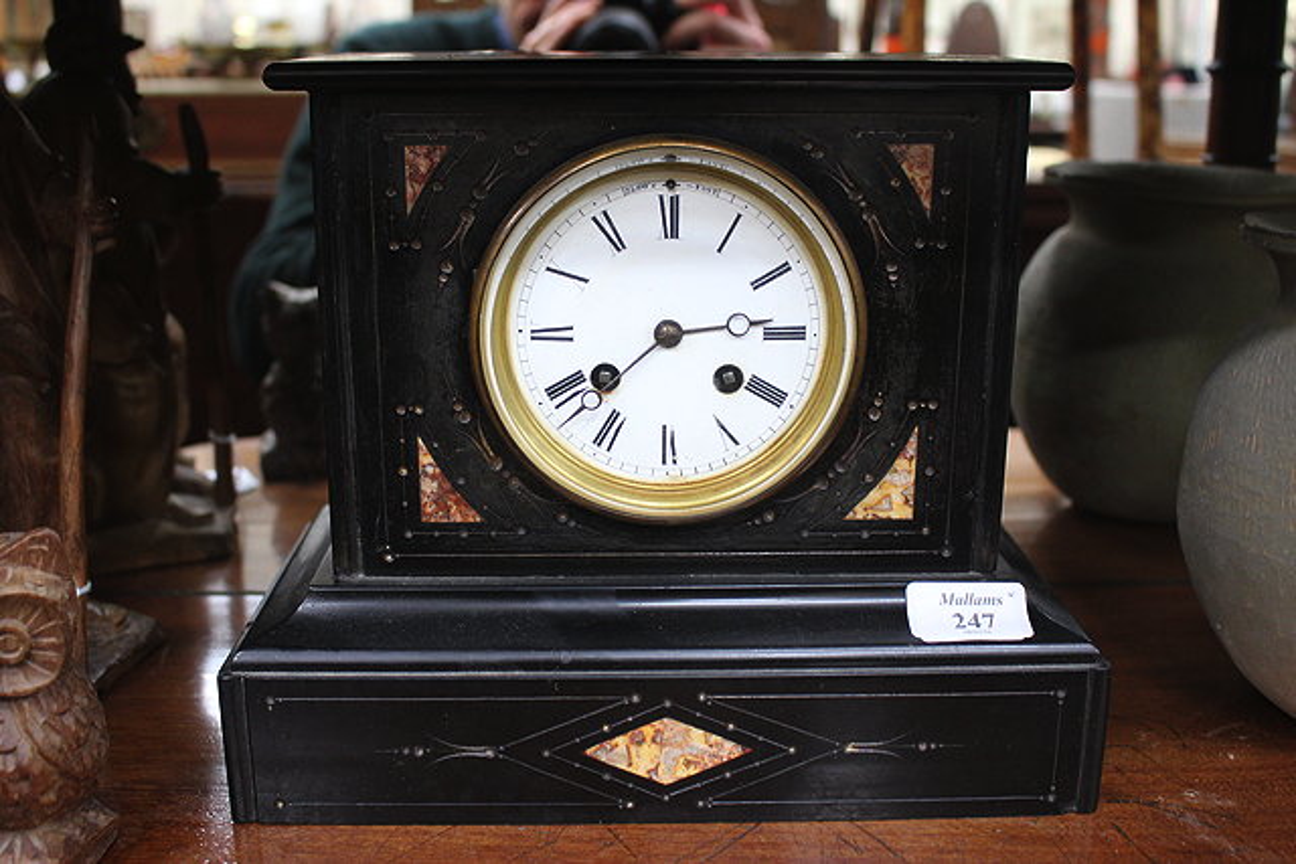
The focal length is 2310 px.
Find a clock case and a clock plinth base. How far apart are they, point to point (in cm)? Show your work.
Clock case: at (628, 612), depth ≈ 80.0 cm
Clock plinth base: at (646, 703), depth ≈ 78.7 cm
Offset across the image ≈ 3.1 cm
Depth offset = 80.0 - 78.7 = 1.3 cm
Total distance = sqrt(offset across the image^2 + depth offset^2) = sqrt(3.1^2 + 1.3^2) = 3.4 cm
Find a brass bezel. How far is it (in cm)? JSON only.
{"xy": [669, 490], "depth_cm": 80.8}
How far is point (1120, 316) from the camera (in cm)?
101.4
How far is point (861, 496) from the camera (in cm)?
81.4
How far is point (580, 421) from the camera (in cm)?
80.3
